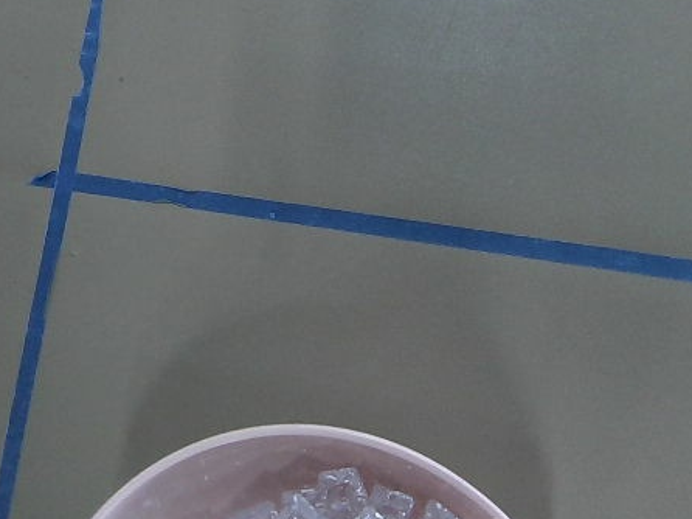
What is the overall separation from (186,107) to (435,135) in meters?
0.129

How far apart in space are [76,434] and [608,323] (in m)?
0.266

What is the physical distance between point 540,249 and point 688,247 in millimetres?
66

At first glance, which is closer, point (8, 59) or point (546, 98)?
point (546, 98)

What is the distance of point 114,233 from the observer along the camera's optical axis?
0.367 m

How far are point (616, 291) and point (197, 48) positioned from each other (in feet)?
0.786

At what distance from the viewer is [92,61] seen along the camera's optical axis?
1.225ft

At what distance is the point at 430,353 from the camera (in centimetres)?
34.8

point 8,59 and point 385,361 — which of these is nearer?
point 385,361

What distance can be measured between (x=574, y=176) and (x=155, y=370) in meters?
0.226

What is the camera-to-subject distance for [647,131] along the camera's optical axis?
0.344m

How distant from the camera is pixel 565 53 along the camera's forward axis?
0.350 m

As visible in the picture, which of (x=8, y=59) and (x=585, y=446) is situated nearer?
(x=585, y=446)

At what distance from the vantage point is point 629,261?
1.121ft

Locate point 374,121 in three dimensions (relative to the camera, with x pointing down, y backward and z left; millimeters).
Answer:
(-69, -357, -14)

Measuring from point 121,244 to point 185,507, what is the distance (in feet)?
0.440

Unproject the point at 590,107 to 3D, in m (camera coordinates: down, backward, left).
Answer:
(-0.073, -0.347, -0.117)

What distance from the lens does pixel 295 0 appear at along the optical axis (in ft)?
1.195

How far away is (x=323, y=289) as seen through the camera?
0.355 meters

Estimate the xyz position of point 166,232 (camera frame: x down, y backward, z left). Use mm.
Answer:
(-14, -364, 92)

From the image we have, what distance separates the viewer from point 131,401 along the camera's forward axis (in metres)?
0.361
